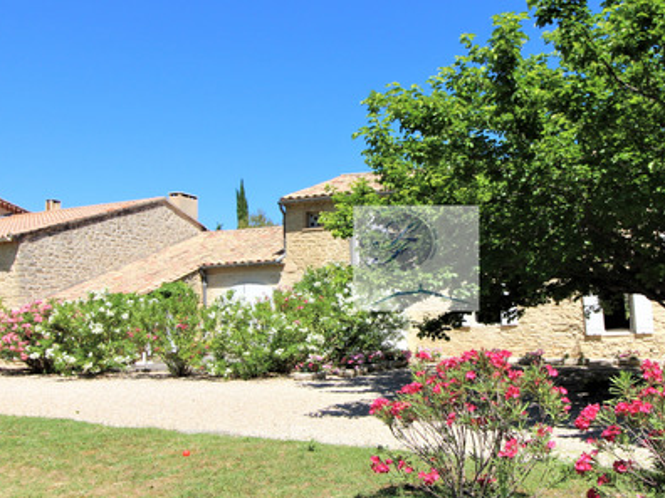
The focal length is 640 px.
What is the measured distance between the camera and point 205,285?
20.0 metres

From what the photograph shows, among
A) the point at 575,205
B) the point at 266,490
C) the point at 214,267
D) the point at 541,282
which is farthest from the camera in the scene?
the point at 214,267

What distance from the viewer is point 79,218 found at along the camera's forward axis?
22873 millimetres

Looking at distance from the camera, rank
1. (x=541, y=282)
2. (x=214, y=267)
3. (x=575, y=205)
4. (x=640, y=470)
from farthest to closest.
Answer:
(x=214, y=267), (x=541, y=282), (x=575, y=205), (x=640, y=470)

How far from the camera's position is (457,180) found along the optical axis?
25.1 feet

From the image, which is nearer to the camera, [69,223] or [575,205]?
[575,205]

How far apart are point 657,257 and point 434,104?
11.6ft

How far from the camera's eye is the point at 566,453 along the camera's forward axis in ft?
19.9

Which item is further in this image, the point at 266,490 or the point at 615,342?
the point at 615,342

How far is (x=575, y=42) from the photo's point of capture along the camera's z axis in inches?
284

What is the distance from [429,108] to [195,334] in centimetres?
820

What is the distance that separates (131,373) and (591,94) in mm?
12328

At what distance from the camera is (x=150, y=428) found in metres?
8.09

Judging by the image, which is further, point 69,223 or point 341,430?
point 69,223

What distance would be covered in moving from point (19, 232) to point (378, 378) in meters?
12.9

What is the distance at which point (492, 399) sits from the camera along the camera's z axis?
4.19m

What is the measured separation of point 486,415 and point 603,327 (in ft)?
41.1

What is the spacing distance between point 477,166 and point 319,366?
7.47 metres

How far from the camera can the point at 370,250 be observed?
12471 millimetres

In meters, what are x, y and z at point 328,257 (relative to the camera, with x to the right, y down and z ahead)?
(-0.06, 0.25, 18.48)

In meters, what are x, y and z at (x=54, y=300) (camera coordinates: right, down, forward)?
(-6.36, 1.22, 15.80)

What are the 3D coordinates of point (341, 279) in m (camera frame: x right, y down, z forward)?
(0.23, 0.63, 13.28)

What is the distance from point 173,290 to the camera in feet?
62.2
